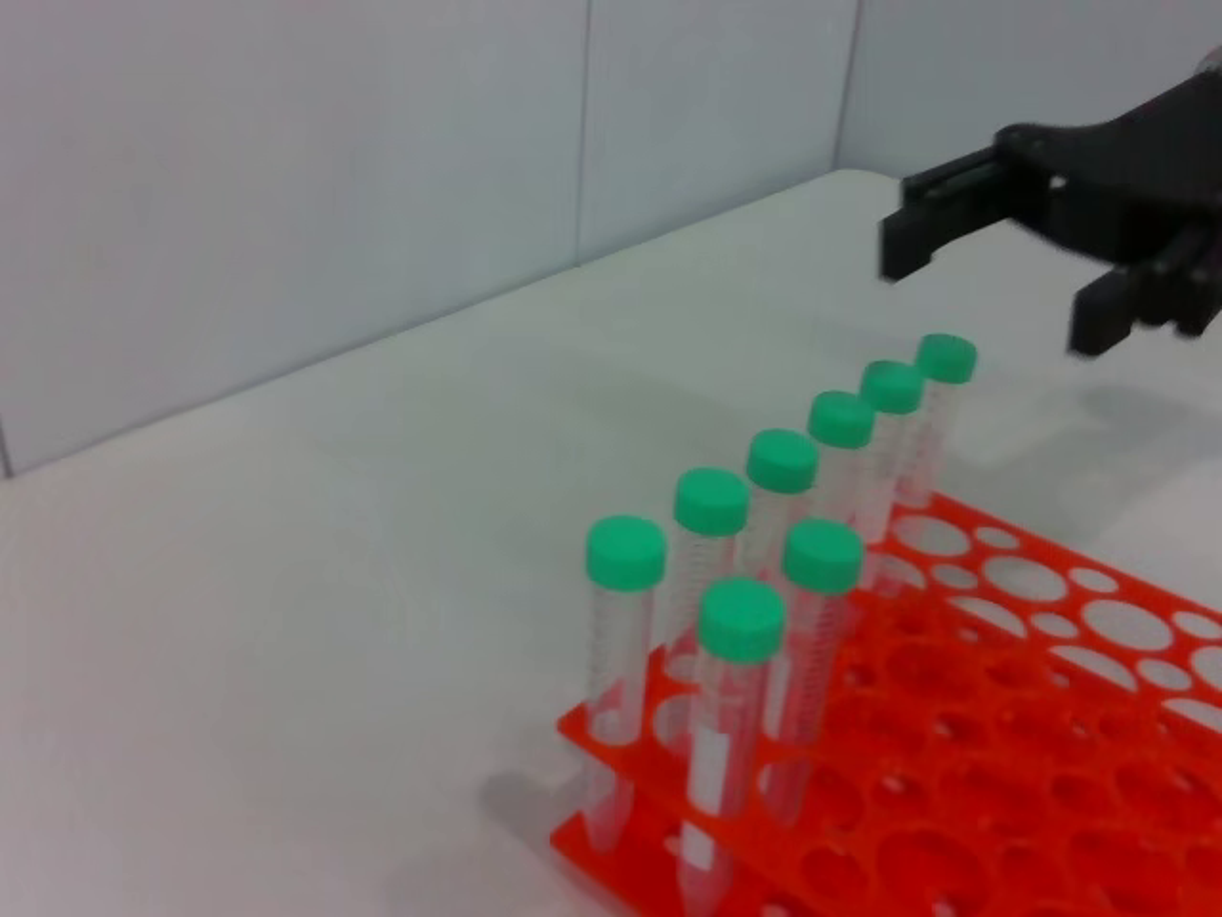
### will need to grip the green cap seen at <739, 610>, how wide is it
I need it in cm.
2.0 centimetres

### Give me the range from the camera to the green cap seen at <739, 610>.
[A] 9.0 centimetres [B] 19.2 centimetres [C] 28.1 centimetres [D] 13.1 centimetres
[C] 28.1 centimetres

